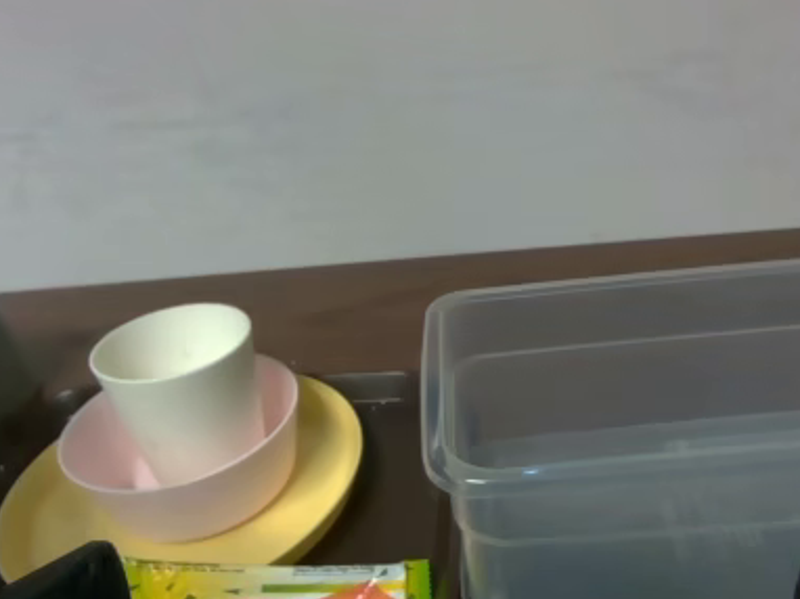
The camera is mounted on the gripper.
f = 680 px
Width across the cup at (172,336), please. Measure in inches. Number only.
2.6
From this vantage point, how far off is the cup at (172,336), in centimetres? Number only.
34.7
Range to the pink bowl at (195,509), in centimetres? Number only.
31.5
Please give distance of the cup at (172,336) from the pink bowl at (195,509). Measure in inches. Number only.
3.6
